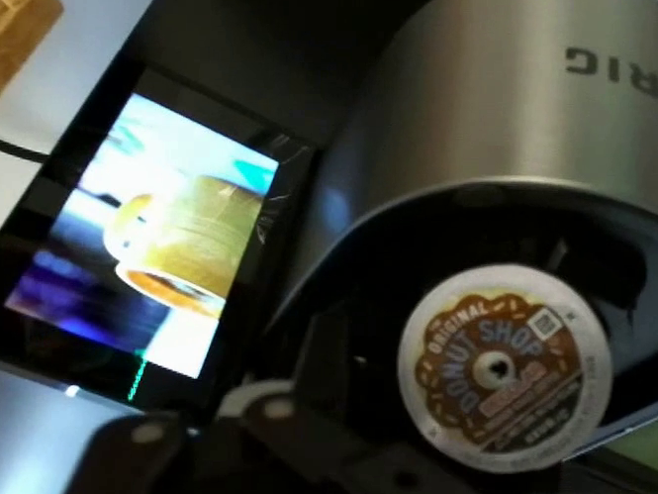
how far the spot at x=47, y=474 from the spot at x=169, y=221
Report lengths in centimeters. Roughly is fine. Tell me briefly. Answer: Looks like 10 centimeters.
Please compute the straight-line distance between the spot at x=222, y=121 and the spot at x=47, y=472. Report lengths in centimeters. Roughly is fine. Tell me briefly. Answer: That's roughly 14 centimeters.
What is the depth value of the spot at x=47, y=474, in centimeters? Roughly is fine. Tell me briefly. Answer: 27 centimeters from the camera.
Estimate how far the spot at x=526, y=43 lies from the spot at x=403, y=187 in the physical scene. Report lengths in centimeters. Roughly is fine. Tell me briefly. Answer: Looks like 6 centimeters.
